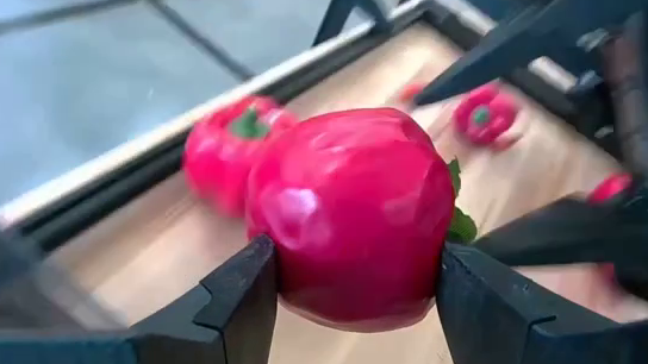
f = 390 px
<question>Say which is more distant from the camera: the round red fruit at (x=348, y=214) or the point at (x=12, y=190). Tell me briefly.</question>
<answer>It's the point at (x=12, y=190).</answer>
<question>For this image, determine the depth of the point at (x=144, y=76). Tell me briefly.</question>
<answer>59.5 in or so.</answer>
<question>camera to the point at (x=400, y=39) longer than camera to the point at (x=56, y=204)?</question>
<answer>Yes.</answer>
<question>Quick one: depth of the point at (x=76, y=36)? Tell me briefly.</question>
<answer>About 59.6 in.</answer>
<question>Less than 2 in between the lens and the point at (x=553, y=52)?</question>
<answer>No.</answer>
